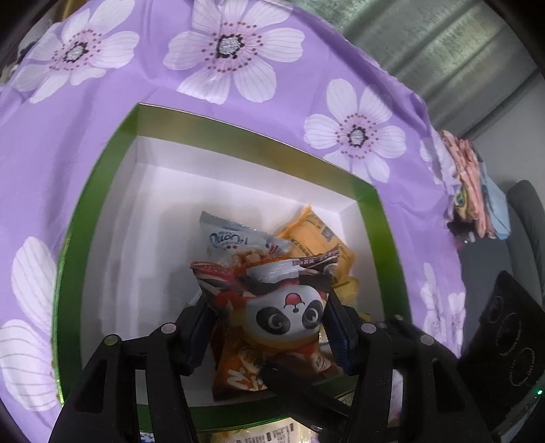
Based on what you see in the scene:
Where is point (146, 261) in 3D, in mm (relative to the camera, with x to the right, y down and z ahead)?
(-95, 22, 140)

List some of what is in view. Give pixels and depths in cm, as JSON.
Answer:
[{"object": "green box", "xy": [102, 191], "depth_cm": 9.9}, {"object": "panda packet", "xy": [286, 307], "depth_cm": 8.6}]

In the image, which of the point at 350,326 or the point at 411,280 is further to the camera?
the point at 411,280

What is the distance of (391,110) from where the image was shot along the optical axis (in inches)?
13.13

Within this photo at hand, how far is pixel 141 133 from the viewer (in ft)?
0.445

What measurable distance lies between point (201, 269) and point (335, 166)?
0.163m

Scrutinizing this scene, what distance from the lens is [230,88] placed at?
0.931ft

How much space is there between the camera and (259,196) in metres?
0.221

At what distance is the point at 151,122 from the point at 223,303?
0.145 metres

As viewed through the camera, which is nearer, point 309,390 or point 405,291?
point 309,390

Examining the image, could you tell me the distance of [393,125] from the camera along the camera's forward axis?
34.9 centimetres

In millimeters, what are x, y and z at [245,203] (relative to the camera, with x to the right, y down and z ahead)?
(-25, -29, 208)

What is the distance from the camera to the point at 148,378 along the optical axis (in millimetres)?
47

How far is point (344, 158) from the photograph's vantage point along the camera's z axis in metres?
0.364

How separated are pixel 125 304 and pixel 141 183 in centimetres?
10.5

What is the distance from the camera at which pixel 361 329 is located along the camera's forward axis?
75 millimetres

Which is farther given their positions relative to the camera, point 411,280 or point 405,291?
point 411,280

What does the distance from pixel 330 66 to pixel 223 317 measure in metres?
0.395
